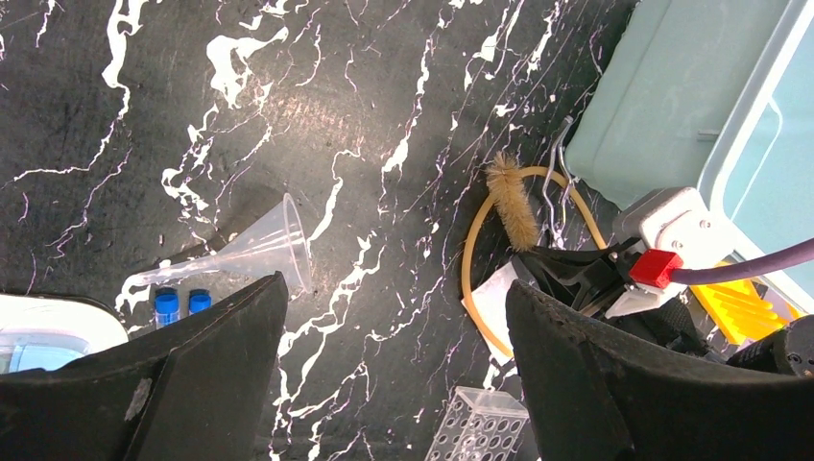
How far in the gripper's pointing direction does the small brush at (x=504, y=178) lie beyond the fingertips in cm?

17.8

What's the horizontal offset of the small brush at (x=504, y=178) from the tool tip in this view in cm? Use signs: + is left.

-9.0

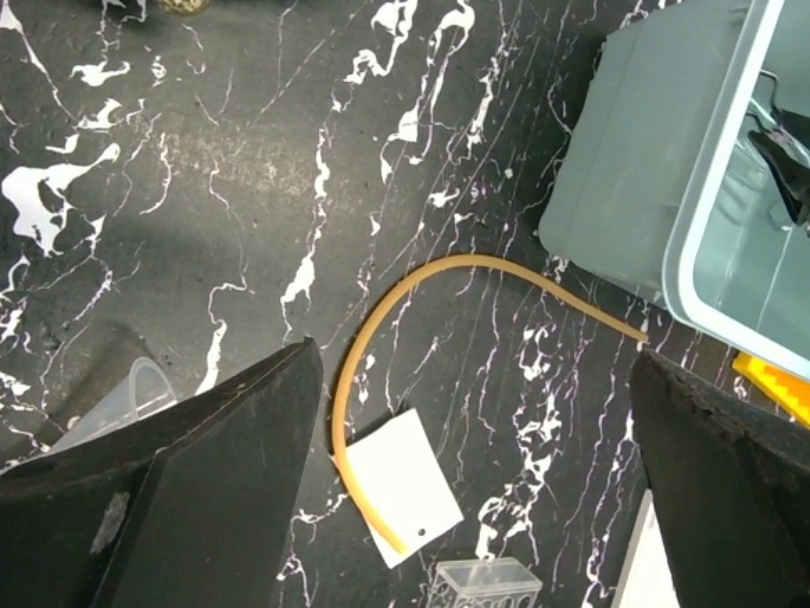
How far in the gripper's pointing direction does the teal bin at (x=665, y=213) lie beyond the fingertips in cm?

14.6

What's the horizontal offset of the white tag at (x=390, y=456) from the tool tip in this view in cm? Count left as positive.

5.5

